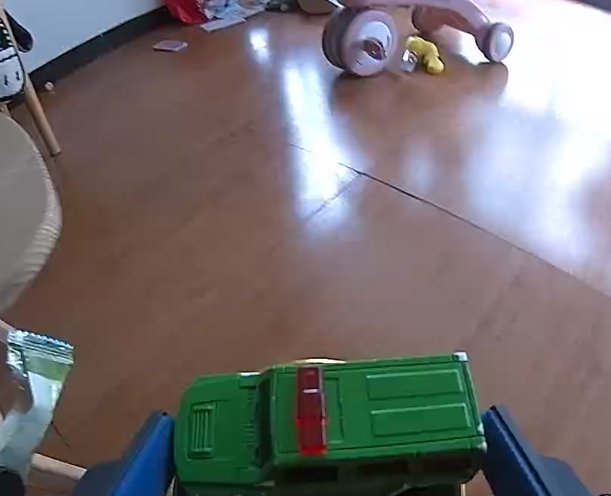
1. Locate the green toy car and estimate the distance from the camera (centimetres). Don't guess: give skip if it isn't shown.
(x=331, y=420), 9.6 centimeters
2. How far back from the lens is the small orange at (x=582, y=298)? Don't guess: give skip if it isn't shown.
skip
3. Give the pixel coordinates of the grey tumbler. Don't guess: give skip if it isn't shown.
skip
